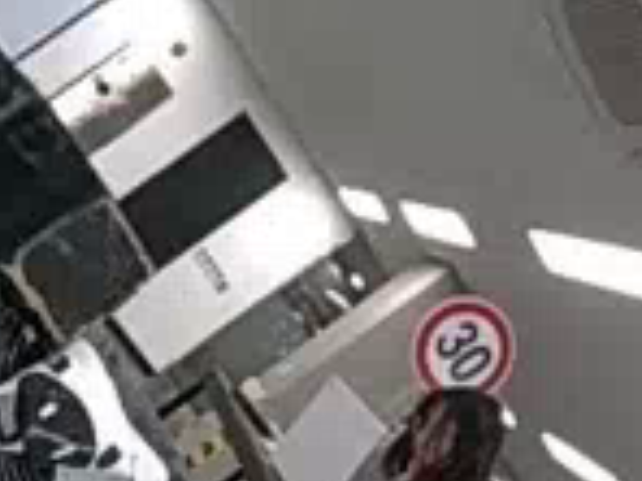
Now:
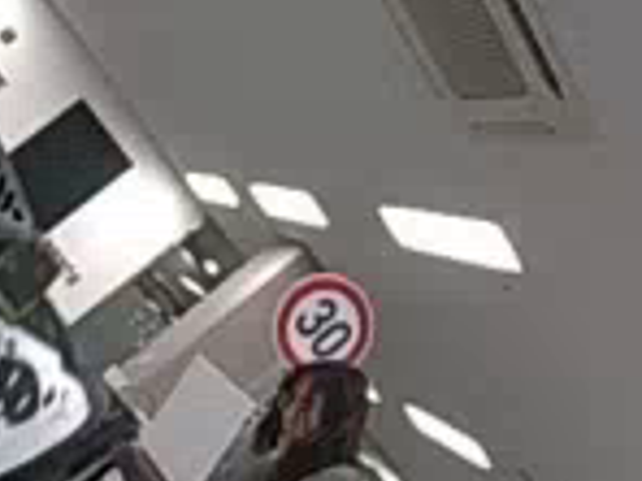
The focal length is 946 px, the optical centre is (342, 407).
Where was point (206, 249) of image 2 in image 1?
[353, 262]
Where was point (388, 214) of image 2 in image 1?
[537, 238]
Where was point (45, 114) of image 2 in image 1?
[207, 126]
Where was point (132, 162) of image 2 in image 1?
[287, 174]
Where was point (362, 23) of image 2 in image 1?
[524, 45]
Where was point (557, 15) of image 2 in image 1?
out of view
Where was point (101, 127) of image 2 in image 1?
[260, 139]
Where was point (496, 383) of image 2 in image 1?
[640, 418]
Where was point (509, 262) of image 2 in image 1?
out of view
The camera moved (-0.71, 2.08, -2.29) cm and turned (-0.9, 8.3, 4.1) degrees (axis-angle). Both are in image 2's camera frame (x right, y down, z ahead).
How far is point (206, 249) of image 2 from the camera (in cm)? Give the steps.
In image 1: (353, 262)
Lens distortion: small
With the camera's turn undone = (353, 262) rotated by (0.9, -8.3, -4.1) degrees = (204, 250)
Disparity in x = 204 − 206 = -2 px, too small to triangulate
Depth by eye ≈ 750.5 cm
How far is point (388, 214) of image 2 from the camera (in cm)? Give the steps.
In image 1: (537, 238)
Lens distortion: small
With the camera's turn undone = (537, 238) rotated by (0.9, -8.3, -4.1) degrees = (385, 217)
Disparity in x = 385 − 388 = -3 px, too small to triangulate
Depth by eye ≈ 493.7 cm
